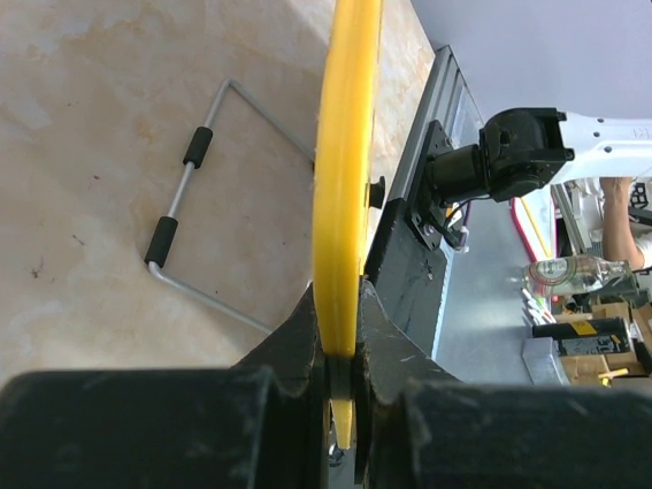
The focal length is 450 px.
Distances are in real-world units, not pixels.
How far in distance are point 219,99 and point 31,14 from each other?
10.9cm

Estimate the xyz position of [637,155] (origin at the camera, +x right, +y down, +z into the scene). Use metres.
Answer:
(0.318, -0.090, 0.444)

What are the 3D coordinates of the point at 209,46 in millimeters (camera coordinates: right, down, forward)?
(-78, -132, 298)

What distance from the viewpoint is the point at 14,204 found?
19.0 centimetres

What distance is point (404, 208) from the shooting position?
0.48 m

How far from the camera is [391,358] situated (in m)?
0.08

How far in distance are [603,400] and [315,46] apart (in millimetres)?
420

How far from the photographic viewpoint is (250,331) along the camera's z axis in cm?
28.2

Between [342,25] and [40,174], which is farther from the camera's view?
[40,174]

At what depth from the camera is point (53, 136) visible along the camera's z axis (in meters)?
0.21

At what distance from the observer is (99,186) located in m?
0.22

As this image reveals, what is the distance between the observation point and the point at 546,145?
437 mm

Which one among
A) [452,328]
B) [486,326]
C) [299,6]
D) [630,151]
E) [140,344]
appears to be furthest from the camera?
[486,326]

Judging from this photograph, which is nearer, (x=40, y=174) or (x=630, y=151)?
(x=40, y=174)

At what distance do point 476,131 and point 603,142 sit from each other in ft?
1.15

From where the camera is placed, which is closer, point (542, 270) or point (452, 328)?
point (452, 328)

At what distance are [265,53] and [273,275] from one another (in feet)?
0.56

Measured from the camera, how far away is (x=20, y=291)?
18.7 centimetres

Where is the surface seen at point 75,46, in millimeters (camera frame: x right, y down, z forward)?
(-125, -99, 223)

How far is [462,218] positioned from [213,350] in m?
0.43

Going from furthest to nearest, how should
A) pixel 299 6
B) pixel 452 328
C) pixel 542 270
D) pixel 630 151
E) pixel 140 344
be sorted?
pixel 542 270 → pixel 452 328 → pixel 630 151 → pixel 299 6 → pixel 140 344

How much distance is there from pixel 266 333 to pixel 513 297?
0.60 meters

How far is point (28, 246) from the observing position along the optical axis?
0.629ft
